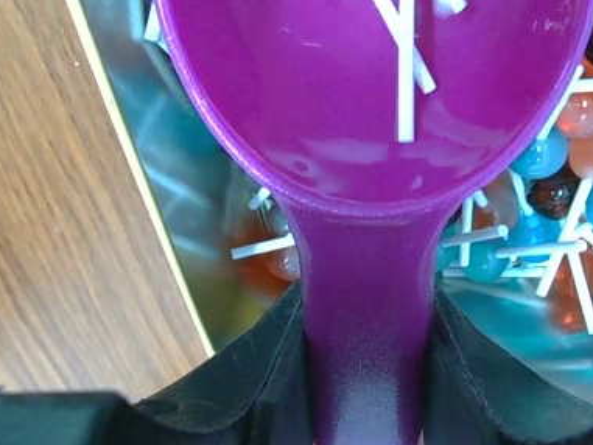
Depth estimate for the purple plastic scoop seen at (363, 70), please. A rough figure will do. The camera is 0.10 meters from the purple plastic scoop seen at (363, 70).
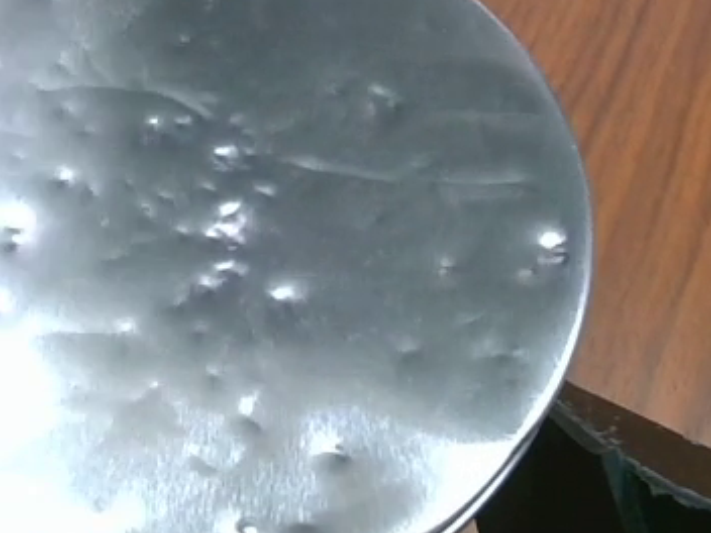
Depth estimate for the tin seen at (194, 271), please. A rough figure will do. The camera is 0.08 meters from the tin seen at (194, 271).
